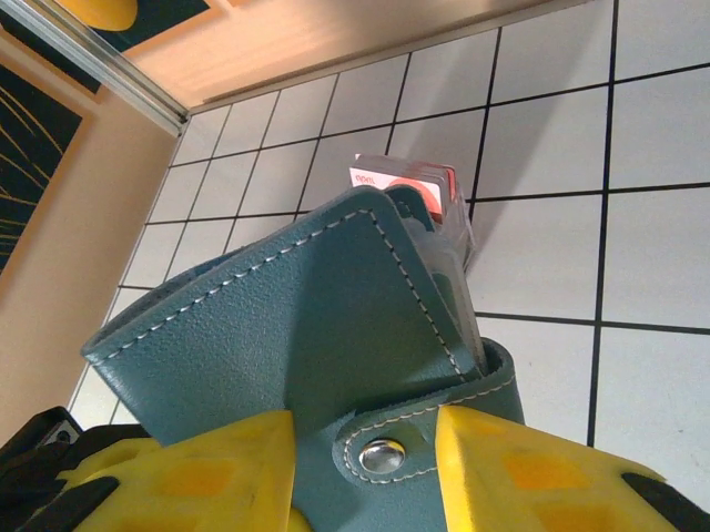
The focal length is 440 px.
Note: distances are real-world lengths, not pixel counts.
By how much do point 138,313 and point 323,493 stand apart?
0.06 meters

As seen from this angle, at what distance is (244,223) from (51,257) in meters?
0.33

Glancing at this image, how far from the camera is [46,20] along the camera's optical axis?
1.966 ft

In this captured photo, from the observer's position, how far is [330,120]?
519 millimetres

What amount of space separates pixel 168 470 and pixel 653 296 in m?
0.30

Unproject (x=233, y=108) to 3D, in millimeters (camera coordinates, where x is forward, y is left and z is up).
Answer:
(650, 181, 242)

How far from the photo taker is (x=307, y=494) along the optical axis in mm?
101

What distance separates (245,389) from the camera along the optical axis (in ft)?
0.28

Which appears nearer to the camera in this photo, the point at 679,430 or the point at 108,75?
the point at 679,430

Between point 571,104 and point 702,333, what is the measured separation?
0.20 metres

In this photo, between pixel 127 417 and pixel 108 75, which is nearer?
pixel 127 417

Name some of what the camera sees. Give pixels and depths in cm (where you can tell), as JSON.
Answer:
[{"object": "card holder", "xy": [277, 334], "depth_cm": 8.1}, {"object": "salmon-red credit card", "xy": [417, 186]}, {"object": "clear plastic box", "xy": [449, 216]}]

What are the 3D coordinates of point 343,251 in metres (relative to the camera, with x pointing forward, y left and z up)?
(0.074, 0.002, 0.003)

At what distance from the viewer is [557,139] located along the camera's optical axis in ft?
1.16

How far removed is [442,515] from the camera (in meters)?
0.10

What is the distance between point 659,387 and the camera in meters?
0.26

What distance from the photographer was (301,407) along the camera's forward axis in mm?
89

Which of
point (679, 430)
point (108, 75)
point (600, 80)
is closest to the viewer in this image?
point (679, 430)
